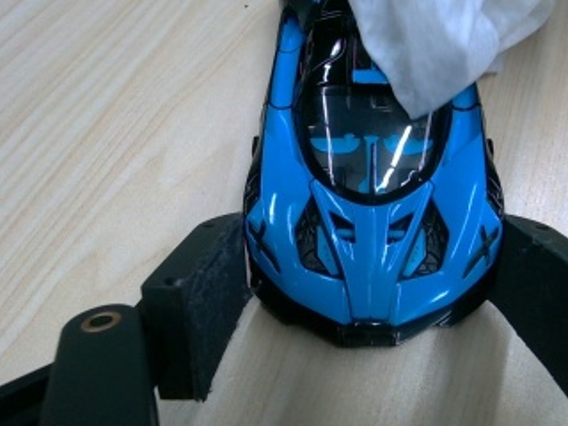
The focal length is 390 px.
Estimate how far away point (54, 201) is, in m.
0.131
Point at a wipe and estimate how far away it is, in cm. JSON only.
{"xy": [435, 39], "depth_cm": 8.8}
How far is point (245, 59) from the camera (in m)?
0.156
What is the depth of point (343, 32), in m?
0.103
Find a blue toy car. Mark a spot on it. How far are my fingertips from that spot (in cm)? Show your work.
Where the fingertips would meet: at (368, 238), depth ≈ 11.4 cm
Blue toy car: at (373, 194), depth ≈ 8.9 cm
Forward = object depth - fingertip depth = 8.9 - 11.4 = -2.5 cm
Right of the fingertips ≈ -0.1 cm
Down from the fingertips ≈ -1.2 cm
Total distance = sqrt(forward^2 + right^2 + down^2) = sqrt((-2.5)^2 + (-0.1)^2 + (-1.2)^2) = 2.8 cm
